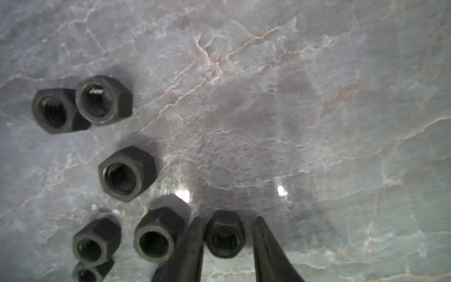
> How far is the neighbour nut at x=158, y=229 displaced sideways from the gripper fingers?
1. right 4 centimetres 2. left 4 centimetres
2.
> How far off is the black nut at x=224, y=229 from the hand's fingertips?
1 centimetre
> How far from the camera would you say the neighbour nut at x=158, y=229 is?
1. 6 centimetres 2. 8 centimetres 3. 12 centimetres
2.
